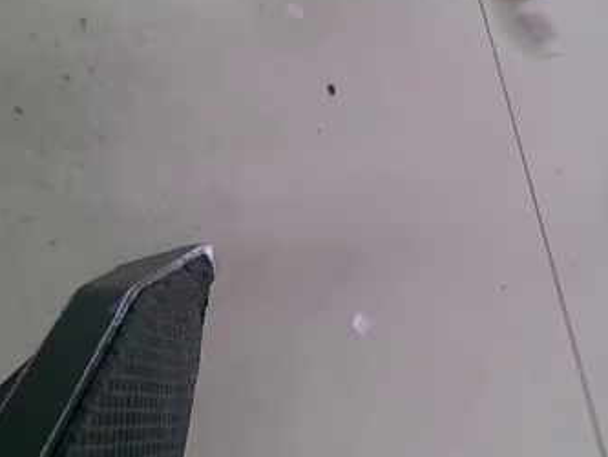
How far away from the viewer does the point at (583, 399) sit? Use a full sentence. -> In this image, the depth of the point at (583, 399) is roughly 25.5 centimetres.
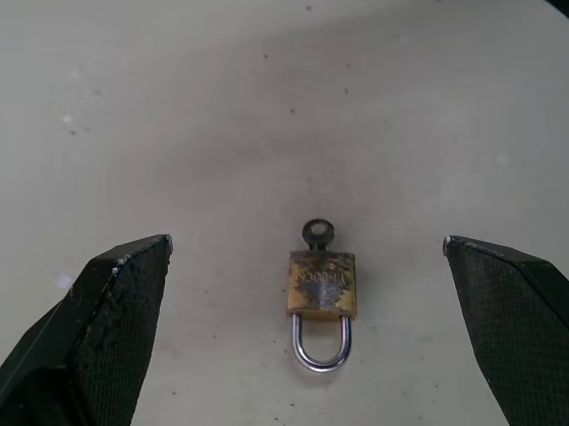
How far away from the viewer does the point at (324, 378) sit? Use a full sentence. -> In this image, the depth of the point at (324, 378) is roughly 12.2 centimetres.
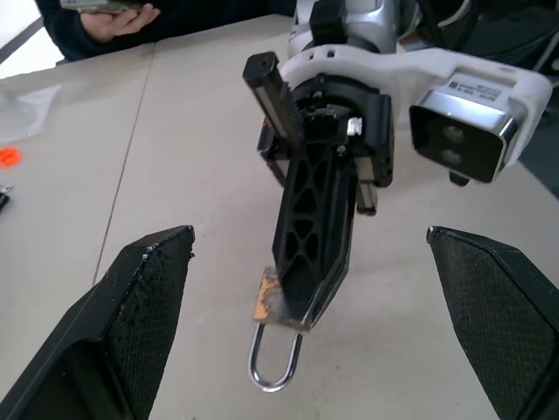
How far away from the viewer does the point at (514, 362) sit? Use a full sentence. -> In this image, the depth of the point at (514, 362) is roughly 6.5 centimetres.
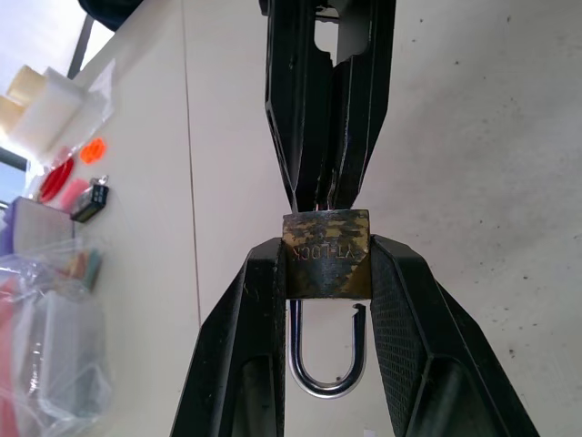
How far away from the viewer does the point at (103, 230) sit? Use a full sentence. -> In this image, the depth of the point at (103, 230) is roughly 34.6 centimetres.
